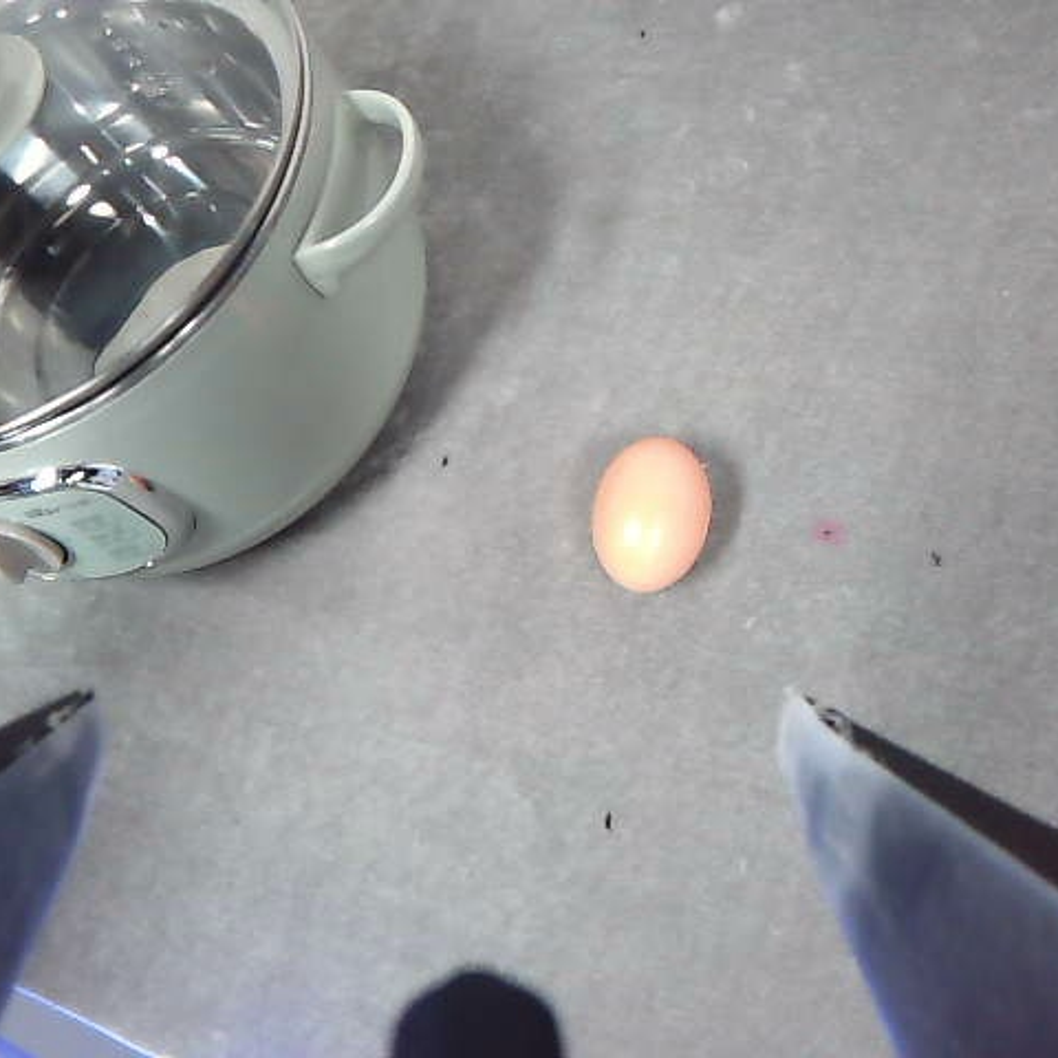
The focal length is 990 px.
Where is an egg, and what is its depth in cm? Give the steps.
Pixel: (655, 494)
Edges: (652, 437), (652, 591)
Span in the image = 591 - 437 = 154 px
Real span: about 5.7 cm
Distance from the camera = focal length * real span / span in the image = 990 * 5.7 / 154 = 36.6 cm
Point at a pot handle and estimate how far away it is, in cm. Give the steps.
Pixel: (327, 254)
Edges: (336, 292), (394, 98)
Span in the image = sqrt((394 - 336)^2 + (292 - 98)^2) = 202 px
Real span: about 7.0 cm
Distance from the camera = focal length * real span / span in the image = 990 * 7.0 / 202 = 34.3 cm
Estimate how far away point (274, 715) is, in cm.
41.1
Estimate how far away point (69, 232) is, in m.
0.462
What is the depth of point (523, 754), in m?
0.373
